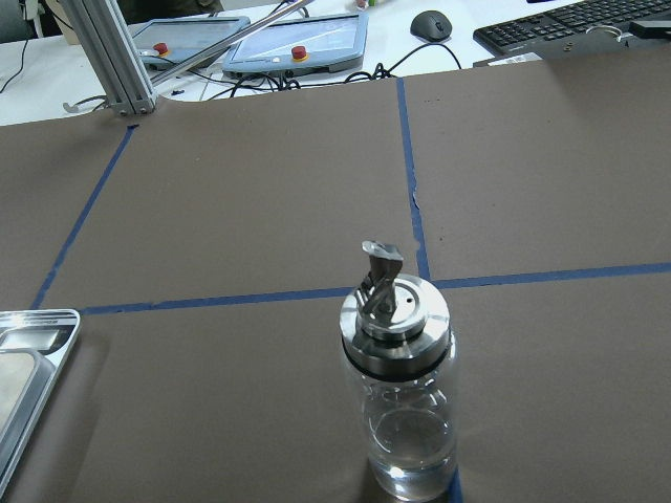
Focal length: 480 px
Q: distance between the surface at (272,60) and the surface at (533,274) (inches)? I get 29.4 in.
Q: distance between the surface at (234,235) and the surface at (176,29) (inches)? I get 34.0 in.
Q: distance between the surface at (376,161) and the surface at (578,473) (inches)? I get 15.1 in.
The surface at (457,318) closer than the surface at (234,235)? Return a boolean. True
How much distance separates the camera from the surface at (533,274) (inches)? It's 17.2 in away.
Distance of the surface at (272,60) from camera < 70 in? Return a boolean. True
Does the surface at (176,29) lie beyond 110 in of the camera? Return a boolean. False
